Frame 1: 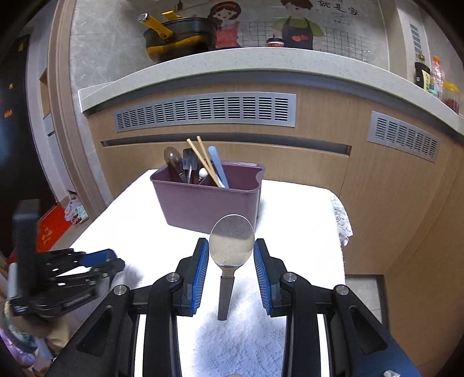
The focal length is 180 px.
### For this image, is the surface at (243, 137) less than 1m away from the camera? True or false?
true

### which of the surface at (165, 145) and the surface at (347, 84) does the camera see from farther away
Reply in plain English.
the surface at (165, 145)

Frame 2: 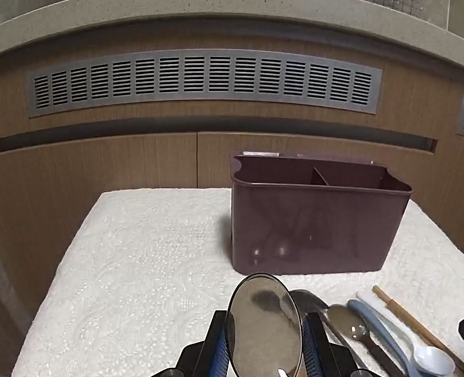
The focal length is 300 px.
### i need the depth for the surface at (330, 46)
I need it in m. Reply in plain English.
Roughly 0.409m from the viewpoint.

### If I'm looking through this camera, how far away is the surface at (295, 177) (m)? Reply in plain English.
Close to 0.332m.

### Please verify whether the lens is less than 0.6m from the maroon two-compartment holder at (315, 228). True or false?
true

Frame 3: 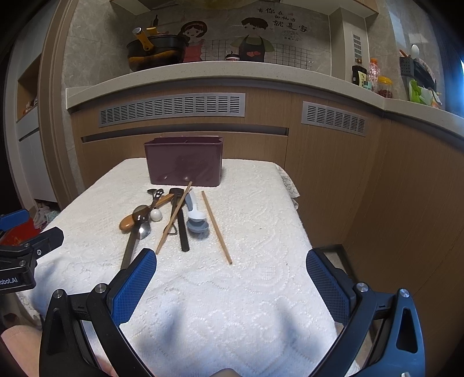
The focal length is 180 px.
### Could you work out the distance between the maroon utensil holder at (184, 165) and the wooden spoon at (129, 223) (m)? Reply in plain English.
That's roughly 0.184m.

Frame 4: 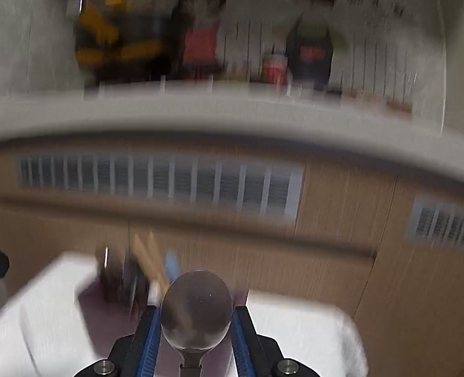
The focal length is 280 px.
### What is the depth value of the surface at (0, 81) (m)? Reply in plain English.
The depth is 0.561m.

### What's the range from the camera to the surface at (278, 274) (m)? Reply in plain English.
Roughly 0.452m.

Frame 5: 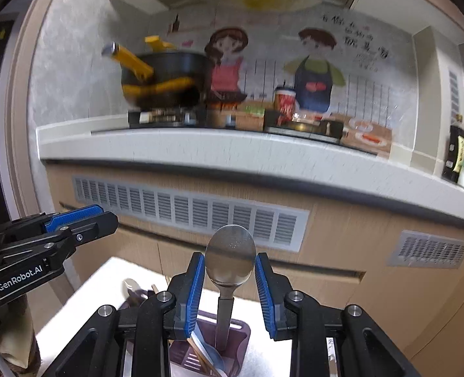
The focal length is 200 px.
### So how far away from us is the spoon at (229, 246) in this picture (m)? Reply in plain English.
It's roughly 0.145m from the lens.

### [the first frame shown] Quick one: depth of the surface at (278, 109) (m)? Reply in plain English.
About 0.360m from the camera.

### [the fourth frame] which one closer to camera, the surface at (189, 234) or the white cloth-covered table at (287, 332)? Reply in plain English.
The white cloth-covered table at (287, 332) is in front.

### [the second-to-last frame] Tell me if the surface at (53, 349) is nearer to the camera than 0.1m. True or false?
false

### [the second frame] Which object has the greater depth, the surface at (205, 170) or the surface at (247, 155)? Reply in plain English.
The surface at (205, 170) is deeper.

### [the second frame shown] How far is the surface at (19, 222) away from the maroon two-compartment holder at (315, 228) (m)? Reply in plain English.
My estimate is 0.573m.

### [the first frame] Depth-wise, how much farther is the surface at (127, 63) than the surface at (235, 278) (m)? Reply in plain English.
Estimated 0.374m.

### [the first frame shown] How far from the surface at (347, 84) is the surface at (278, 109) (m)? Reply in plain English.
Best guess: 0.180m.

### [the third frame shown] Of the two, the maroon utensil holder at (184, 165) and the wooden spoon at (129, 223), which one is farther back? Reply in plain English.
The maroon utensil holder is the farther one.

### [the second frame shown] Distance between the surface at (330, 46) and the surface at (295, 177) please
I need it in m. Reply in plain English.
0.237m or so.

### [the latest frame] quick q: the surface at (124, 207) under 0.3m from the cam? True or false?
false

